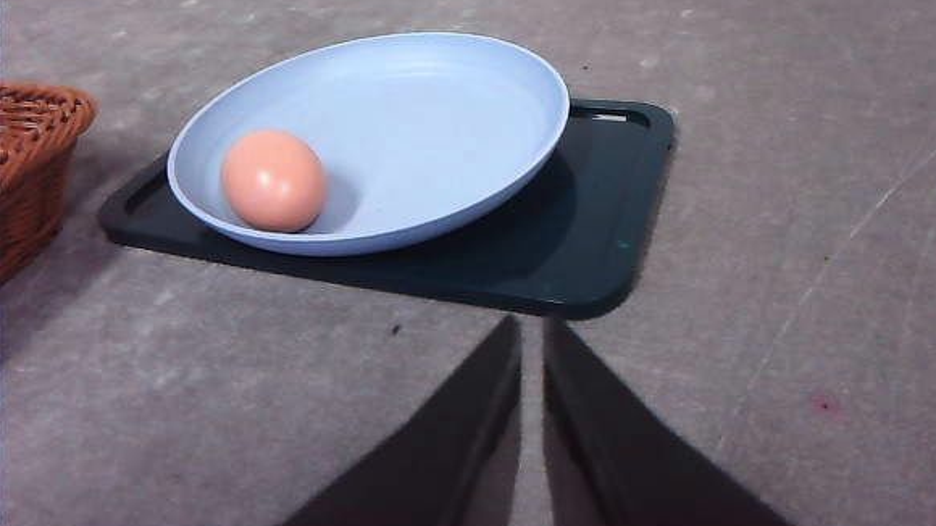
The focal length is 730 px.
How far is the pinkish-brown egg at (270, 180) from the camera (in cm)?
31.3
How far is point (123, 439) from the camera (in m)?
0.256
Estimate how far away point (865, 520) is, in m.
0.213
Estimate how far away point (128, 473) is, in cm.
24.5
